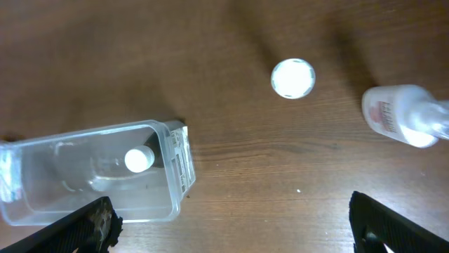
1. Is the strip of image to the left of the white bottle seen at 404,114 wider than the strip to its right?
yes
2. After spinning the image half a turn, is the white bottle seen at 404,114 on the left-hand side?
yes
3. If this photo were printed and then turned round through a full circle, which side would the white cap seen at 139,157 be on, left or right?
left
